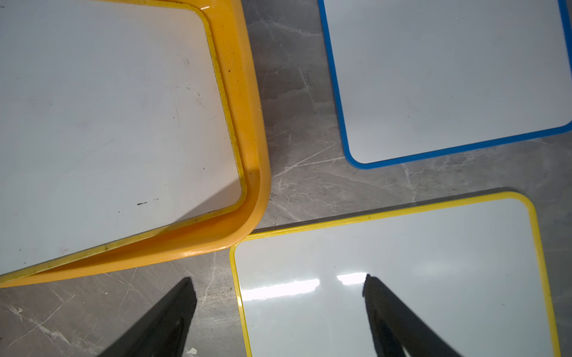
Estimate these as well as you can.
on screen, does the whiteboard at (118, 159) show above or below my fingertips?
Above
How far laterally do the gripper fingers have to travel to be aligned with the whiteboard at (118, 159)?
Left by 12.4 centimeters
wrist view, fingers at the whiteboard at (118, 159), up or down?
Up
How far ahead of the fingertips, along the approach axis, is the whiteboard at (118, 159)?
7.6 centimeters
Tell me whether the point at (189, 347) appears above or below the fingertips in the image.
Below
